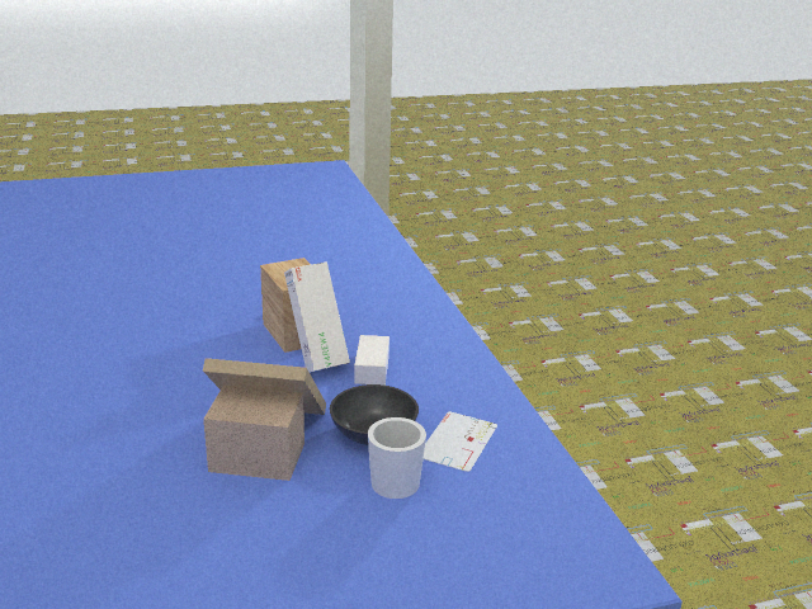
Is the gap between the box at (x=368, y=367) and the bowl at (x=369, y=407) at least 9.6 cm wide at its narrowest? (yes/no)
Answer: No
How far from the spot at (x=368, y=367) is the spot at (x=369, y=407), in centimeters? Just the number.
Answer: 6.1
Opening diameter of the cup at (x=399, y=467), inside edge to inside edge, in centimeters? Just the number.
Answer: 4.2
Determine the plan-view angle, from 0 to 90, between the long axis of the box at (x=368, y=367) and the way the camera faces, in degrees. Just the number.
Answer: 2
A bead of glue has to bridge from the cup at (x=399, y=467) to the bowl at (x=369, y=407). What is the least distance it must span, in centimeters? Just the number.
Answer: 1.3
